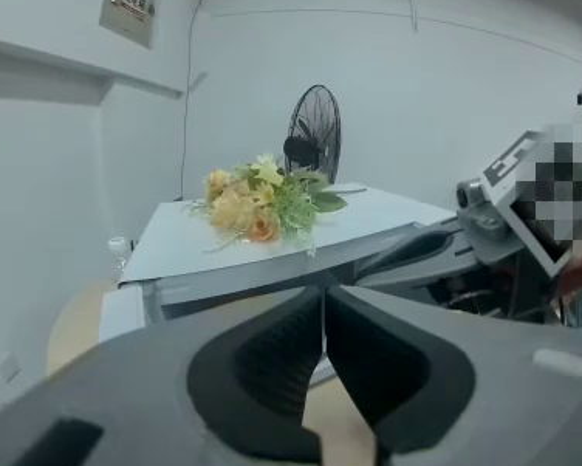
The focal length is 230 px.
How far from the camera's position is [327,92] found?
127.0 cm

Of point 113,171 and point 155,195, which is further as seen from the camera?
point 155,195

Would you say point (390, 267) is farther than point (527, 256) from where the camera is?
Yes

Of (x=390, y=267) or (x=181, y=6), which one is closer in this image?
(x=390, y=267)

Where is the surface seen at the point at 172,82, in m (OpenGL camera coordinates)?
(-0.861, 0.982, -1.333)

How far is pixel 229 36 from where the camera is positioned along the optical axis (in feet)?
4.507

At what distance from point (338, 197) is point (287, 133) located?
1.503m

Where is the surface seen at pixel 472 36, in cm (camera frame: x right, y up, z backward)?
(153.1, 157.8, -114.6)

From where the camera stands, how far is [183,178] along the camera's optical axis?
1795mm

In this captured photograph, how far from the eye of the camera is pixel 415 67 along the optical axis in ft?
4.378

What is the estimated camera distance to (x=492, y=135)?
1.470 m

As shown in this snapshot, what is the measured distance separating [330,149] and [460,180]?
3.887ft

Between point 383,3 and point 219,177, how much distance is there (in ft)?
6.561

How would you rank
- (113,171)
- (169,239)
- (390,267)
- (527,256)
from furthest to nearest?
(113,171) > (169,239) > (390,267) > (527,256)

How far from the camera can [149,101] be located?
121.4 cm

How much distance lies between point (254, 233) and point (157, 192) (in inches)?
58.23

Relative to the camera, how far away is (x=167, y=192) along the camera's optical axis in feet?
5.177

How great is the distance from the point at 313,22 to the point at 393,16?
2.165 feet

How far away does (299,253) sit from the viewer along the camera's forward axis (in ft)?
0.840

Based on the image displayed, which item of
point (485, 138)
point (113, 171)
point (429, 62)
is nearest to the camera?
point (113, 171)

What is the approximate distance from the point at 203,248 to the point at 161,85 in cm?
155.7

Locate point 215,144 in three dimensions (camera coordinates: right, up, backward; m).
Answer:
(-0.596, 0.657, -1.698)

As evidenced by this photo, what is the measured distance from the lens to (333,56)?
1375 mm
